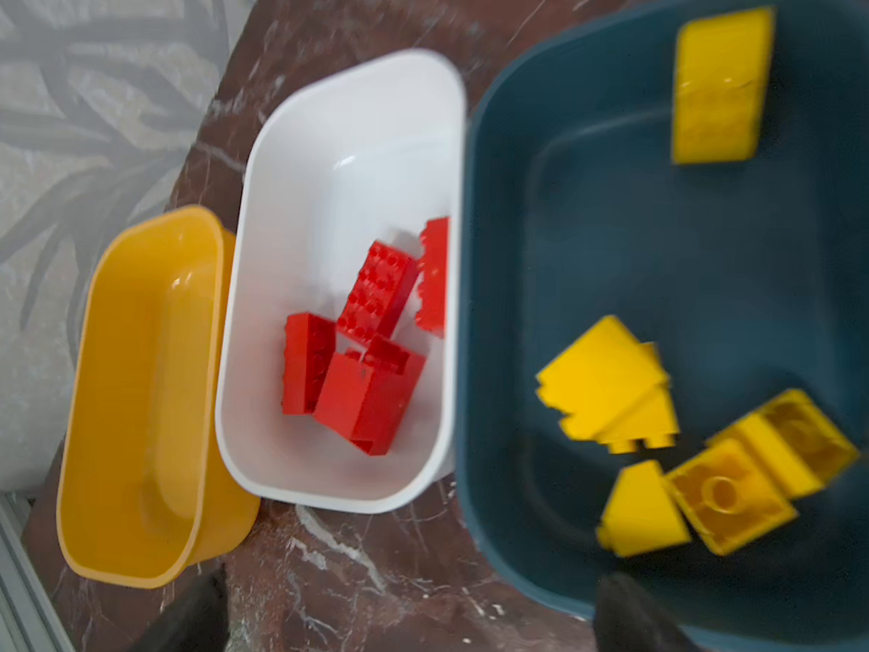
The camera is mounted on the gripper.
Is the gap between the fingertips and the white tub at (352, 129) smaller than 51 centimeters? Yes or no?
yes
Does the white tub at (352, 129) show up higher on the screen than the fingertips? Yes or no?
yes
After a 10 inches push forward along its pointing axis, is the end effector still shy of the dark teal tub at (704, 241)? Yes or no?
no
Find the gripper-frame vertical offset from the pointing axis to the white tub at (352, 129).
4.3 centimeters up
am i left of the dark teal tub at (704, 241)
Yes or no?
yes
